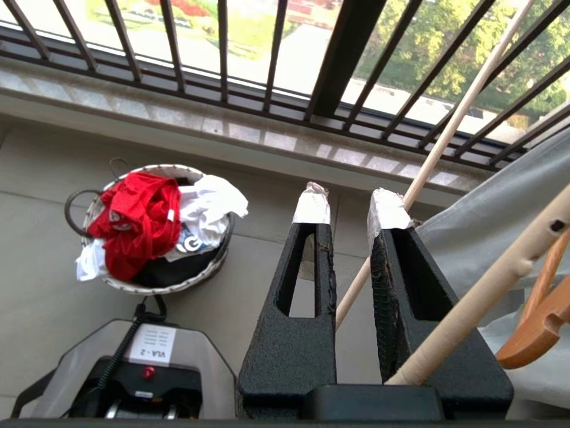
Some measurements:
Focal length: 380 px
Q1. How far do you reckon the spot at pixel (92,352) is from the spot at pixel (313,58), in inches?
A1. 37.2 inches

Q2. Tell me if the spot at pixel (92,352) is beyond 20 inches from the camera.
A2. yes

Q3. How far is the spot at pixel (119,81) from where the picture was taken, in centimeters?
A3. 115.2 centimeters

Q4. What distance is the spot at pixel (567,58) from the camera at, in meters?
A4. 0.795 meters

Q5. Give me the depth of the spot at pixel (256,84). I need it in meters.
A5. 1.148 meters

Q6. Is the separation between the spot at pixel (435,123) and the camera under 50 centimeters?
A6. no

